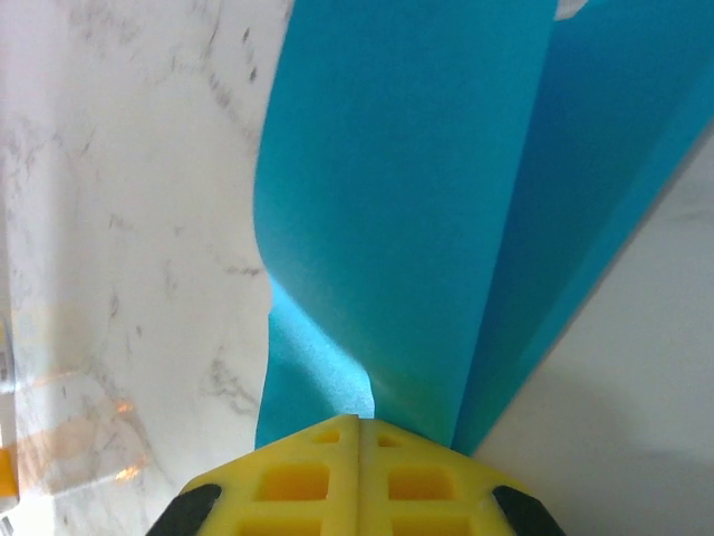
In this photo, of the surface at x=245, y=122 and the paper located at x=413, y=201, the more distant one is the surface at x=245, y=122.
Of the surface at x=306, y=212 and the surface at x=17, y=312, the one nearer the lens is the surface at x=306, y=212.
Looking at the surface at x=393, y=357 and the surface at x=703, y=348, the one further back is the surface at x=393, y=357.
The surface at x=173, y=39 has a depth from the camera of 5.2 inches.
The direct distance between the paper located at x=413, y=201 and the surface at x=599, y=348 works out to 1.5 inches.
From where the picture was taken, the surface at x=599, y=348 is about 2.5 inches away.
